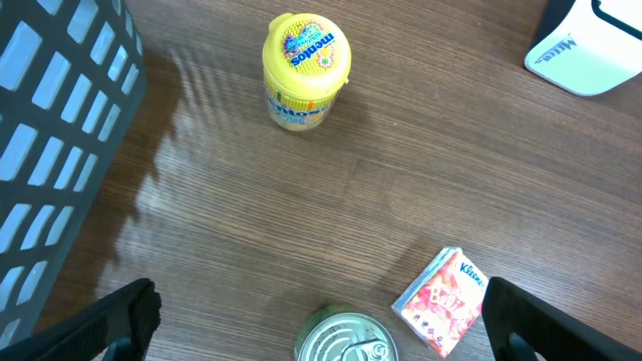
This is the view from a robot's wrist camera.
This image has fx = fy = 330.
Is the closest approach of the TCP's axis to the can @ [306, 46] within 3 centimetres? True or false?
false
The red packet @ [437, 305] closer than 9 centimetres to the fingertips? True or false?
false
Along the approach axis, how far is the can @ [306, 46] ahead of the jaws? Roughly is fine.
~14 centimetres
